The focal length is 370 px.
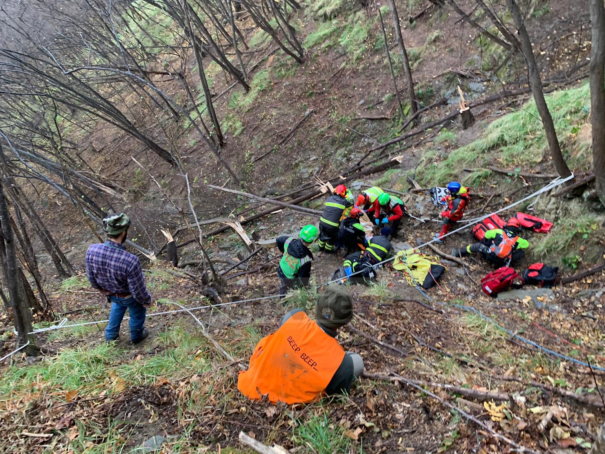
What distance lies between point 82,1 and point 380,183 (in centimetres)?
1273

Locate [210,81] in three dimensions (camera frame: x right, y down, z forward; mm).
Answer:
(-4719, -7449, 19005)

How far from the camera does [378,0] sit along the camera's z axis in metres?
15.3

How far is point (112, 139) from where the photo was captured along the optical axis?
63.3ft

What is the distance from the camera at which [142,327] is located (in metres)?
4.42

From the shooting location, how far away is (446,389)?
9.98 feet

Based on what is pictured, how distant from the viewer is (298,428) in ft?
9.02

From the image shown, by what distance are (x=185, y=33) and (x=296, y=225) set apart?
26.6 ft

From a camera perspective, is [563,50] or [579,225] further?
[563,50]

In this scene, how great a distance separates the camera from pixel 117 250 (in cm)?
394

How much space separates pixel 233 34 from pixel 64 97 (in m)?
7.60

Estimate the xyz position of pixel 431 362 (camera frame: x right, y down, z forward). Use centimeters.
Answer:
(127, 133, 363)

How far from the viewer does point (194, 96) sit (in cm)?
1904

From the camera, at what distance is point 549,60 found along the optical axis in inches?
389

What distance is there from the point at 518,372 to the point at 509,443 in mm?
1098

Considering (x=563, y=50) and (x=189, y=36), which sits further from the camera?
(x=189, y=36)

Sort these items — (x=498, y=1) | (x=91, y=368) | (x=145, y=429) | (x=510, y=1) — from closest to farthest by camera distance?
(x=145, y=429)
(x=91, y=368)
(x=510, y=1)
(x=498, y=1)

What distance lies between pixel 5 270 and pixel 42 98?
24.3ft

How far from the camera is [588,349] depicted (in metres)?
4.17

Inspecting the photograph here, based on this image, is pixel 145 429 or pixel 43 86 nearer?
pixel 145 429

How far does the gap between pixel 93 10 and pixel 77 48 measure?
1.85m

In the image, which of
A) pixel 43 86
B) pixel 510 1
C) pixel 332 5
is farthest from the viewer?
pixel 332 5

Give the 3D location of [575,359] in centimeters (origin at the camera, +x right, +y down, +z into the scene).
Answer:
(280, 135, 378)
